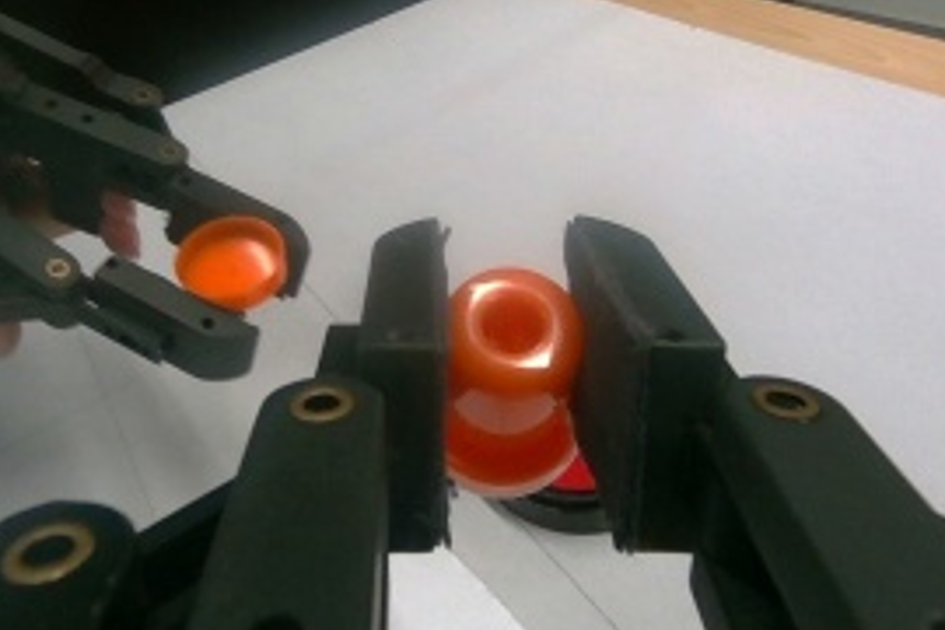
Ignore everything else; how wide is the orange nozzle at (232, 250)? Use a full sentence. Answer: The orange nozzle at (232, 250) is approximately 2.7 cm in width.
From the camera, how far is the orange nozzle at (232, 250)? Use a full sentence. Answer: From where the picture was taken, the orange nozzle at (232, 250) is about 18.9 cm away.
